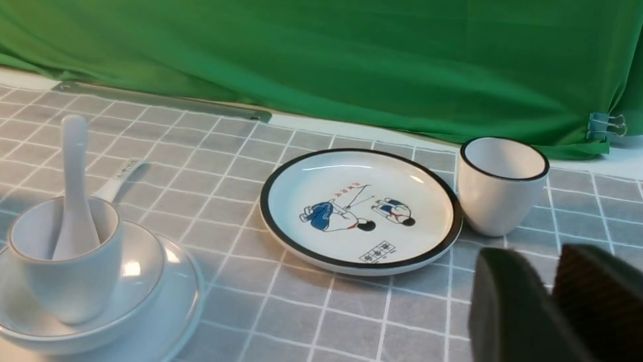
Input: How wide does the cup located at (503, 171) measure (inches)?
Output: 2.9 in.
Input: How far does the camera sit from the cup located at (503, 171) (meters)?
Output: 0.563 m.
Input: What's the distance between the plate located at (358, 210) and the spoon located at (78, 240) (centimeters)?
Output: 27.0 cm.
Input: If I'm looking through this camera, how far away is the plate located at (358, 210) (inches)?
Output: 23.2 in.
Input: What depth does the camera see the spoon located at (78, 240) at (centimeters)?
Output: 41.1 cm.
